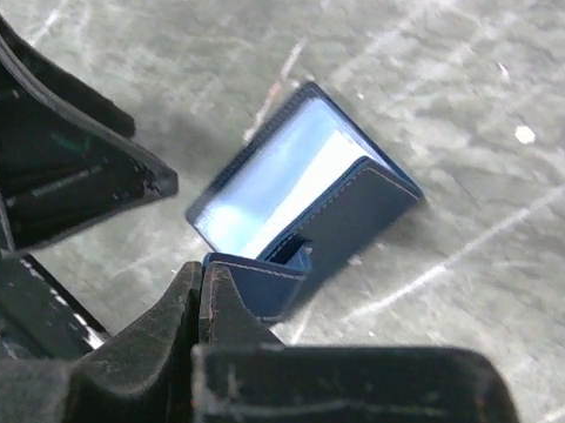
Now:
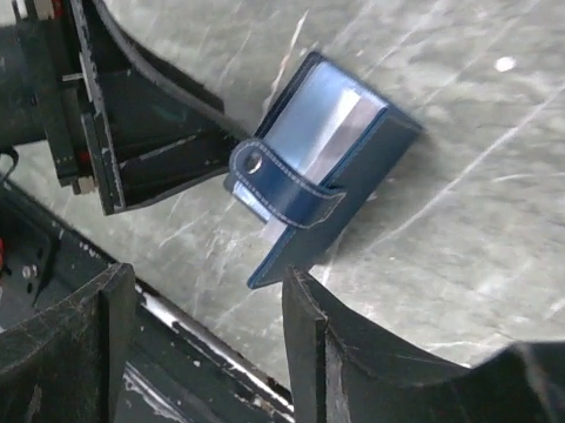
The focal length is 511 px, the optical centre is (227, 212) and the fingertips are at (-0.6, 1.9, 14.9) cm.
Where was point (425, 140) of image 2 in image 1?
[424, 207]
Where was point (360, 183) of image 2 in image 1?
[333, 241]
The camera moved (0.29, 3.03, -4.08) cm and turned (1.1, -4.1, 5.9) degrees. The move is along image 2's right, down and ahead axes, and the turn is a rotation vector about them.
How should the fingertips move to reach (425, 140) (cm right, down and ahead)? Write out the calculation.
In image 1: (424, 207)
Lens distortion: small
Corrected for the turn = (424, 207) rotated by (-1.1, 4.1, -5.9) degrees = (466, 194)
Parallax in y = 194 - 140 = 54 px
Pixels from centre = 194 - 212 = -18 px
Depth = (focal length * move down - pixels from centre * move ahead) / parallax = (511 * 3.03 - (-18) * (-4.08)) / 54 = (1548.33 - 73.44) / 54 = 1474.89 / 54 = 27.3 cm
Right of the camera = (x - centre x) * depth / focal length = (425 - 227) * 27.3 / 511 = 10.6 cm
Down from the camera = (y - centre y) * depth / focal length = (140 - 212) * 27.3 / 511 = -3.8 cm
From the fingertips = (right, down, depth) - fingertips = (10.6, -3.8, 27.3) - (-0.6, 1.9, 14.9) = (11.2, -5.7, 12.4) cm
Between the fingers? no
